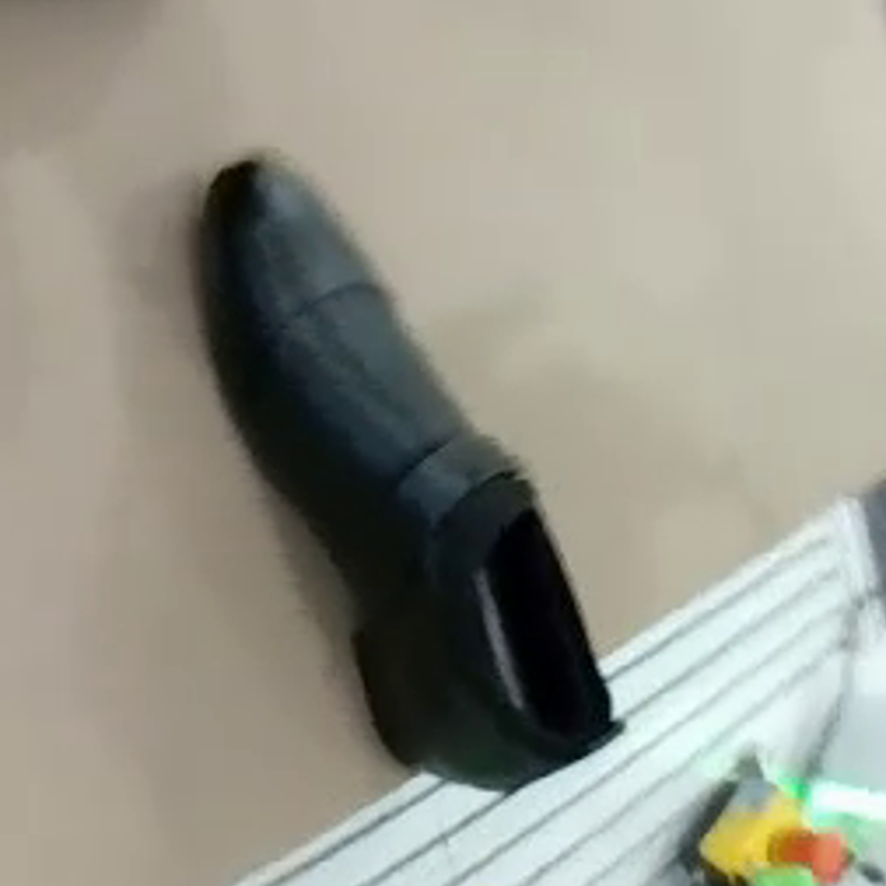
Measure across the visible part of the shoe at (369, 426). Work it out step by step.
Physical span ≈ 26.4 cm
Endpoints: (247, 163), (534, 779)
Span in the image = √((534 − 247)² + (779 − 163)²) = 680 px
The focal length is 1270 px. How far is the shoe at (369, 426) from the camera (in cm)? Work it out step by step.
Distance = focal length × physical span ÷ span in the image = 1270 × 26.4 ÷ 680 = 49.3 cm
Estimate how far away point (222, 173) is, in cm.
49.1
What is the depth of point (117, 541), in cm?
47.0
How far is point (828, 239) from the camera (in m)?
0.804
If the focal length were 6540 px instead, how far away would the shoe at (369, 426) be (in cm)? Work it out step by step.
Distance = focal length × physical span ÷ span in the image = 6540 × 26.4 ÷ 680 = 253.9 cm
